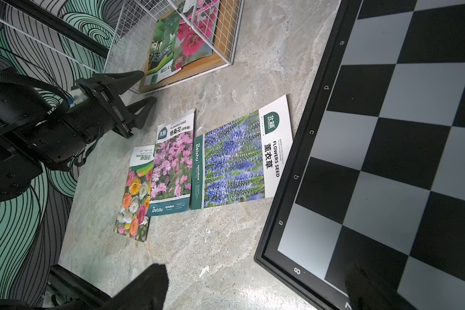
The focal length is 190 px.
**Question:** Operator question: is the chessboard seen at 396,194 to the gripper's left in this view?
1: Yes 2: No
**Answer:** 2

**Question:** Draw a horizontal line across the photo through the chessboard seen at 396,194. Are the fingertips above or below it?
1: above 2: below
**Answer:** 2

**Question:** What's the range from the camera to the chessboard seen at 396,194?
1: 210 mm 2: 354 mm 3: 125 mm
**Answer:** 3

